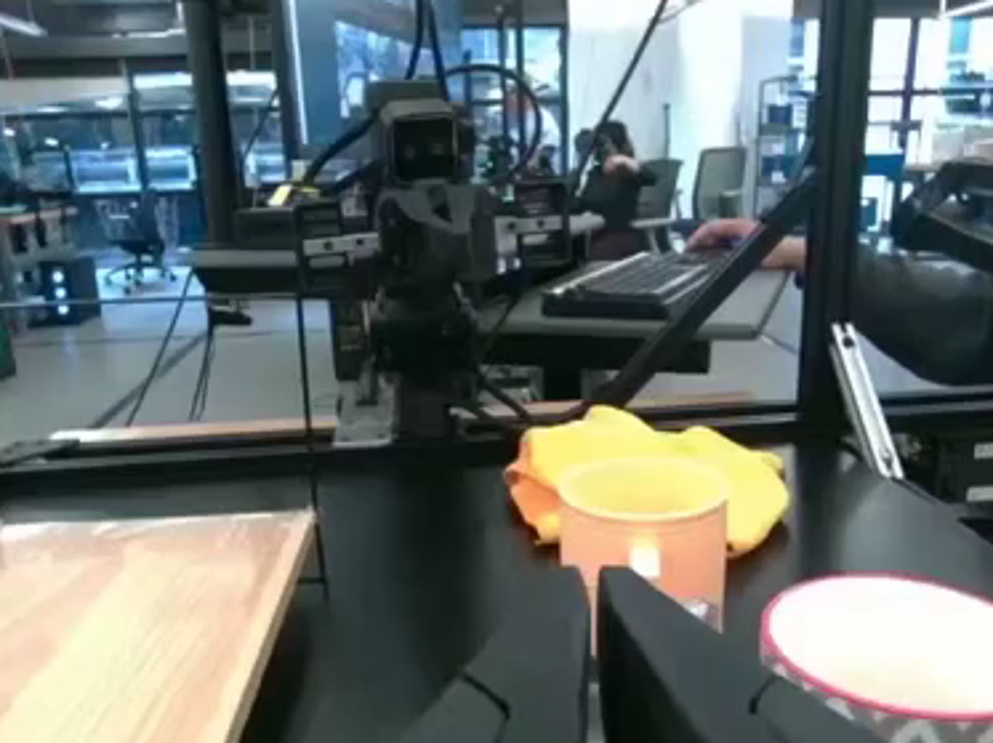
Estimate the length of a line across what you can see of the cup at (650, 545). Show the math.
Actual size ~ 8.1 cm
Opposite edges: (560, 549), (724, 542)
Apparent size = sqrt((724 - 560)**2 + (549 - 542)**2) = 164 px
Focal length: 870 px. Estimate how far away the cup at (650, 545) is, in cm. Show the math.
Depth = focal length * actual size / apparent size = 870 * 8.1 / 164 = 43.0 cm
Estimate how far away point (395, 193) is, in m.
0.542
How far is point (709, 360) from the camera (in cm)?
104.5
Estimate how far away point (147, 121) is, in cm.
497.2
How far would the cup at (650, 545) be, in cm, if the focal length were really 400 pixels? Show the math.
Depth = focal length * actual size / apparent size = 400 * 8.1 / 164 = 19.8 cm
